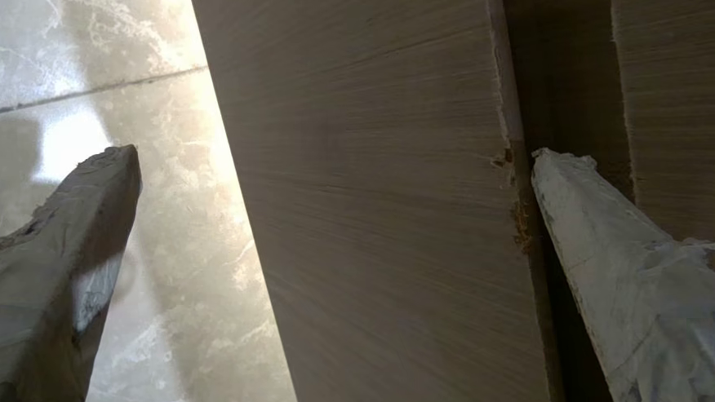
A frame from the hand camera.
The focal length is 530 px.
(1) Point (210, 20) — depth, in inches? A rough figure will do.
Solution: About 13 in.
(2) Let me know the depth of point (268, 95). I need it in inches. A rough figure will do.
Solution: Estimated at 11 in.
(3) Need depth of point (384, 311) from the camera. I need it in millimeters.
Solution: Approximately 250 mm.
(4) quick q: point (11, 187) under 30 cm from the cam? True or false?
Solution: False.
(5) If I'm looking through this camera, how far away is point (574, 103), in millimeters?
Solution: Maybe 141 mm.
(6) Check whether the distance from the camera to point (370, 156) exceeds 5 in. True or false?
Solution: True.
